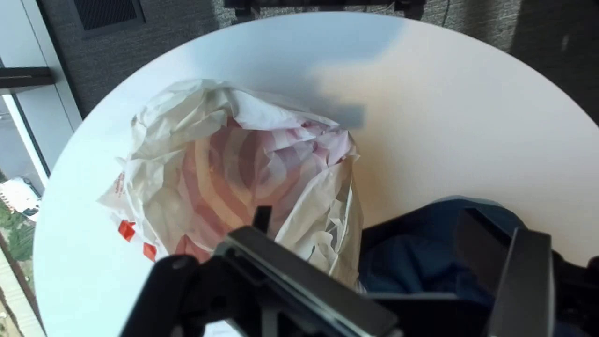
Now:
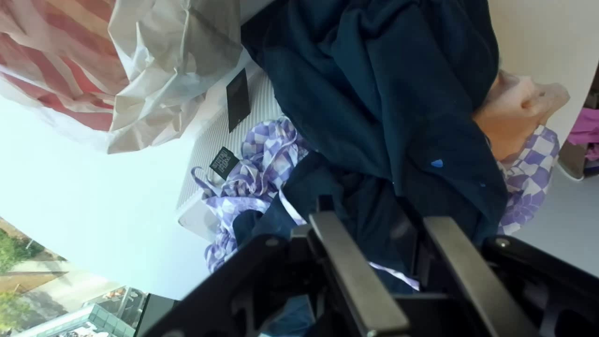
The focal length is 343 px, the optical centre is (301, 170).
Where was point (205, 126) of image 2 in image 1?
hidden
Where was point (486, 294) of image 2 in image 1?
on the gripper
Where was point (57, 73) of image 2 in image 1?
hidden
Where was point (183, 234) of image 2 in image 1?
out of view
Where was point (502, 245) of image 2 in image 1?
on the gripper
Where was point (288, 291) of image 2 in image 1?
on the gripper
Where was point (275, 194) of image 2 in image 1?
out of view
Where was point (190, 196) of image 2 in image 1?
out of view
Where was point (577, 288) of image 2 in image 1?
on the gripper
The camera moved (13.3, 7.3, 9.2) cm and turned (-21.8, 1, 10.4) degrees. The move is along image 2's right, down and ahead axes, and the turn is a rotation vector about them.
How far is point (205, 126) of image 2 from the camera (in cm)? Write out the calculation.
Same point in image 1: hidden, so can't triangulate
Estimated depth: about 51.8 cm
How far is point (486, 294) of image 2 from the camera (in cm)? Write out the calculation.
Same point in image 1: it moves with the camera, so can't triangulate
Estimated depth: about 8.7 cm
